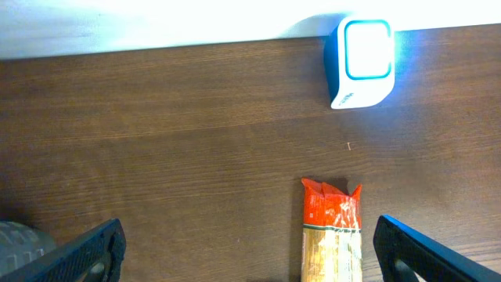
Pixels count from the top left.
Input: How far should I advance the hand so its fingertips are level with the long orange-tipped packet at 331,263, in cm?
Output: Around 16.6 cm.
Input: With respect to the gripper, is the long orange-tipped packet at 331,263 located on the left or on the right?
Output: Right.
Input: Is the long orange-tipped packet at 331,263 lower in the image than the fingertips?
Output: Yes.
